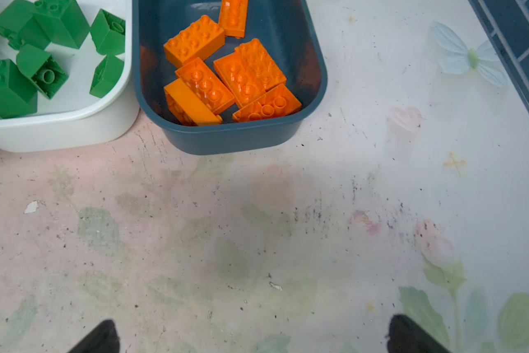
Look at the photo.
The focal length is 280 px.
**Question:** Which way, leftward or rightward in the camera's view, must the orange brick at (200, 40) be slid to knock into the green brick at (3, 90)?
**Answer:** leftward

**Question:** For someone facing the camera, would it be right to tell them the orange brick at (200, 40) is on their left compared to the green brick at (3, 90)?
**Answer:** yes

